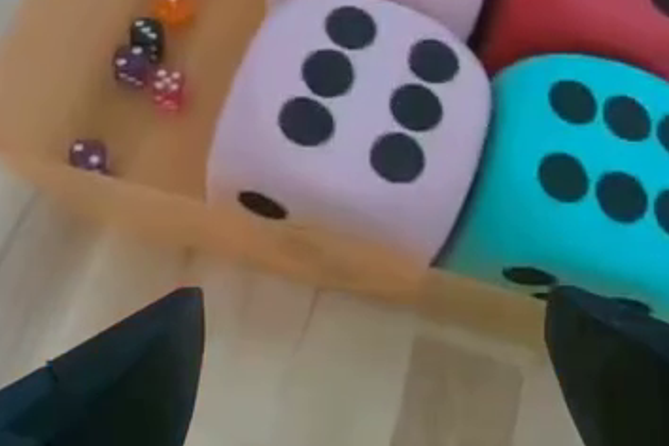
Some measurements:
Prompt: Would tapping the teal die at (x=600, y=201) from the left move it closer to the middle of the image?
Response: No

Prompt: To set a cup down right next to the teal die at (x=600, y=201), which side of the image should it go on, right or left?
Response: Right

